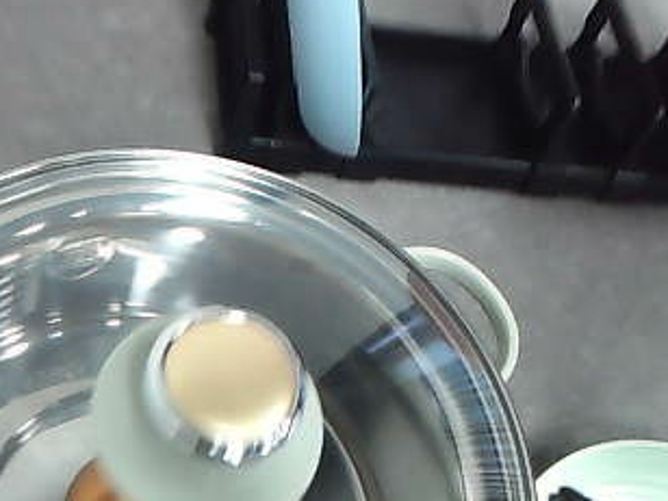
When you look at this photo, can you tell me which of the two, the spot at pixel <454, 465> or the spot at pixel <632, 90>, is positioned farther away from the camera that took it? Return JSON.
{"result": "spot at pixel <632, 90>"}
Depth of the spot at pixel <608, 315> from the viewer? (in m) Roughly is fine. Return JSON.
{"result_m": 0.59}
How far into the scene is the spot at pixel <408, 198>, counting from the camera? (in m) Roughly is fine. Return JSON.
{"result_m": 0.60}
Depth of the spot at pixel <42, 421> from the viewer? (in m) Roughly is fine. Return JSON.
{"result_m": 0.41}
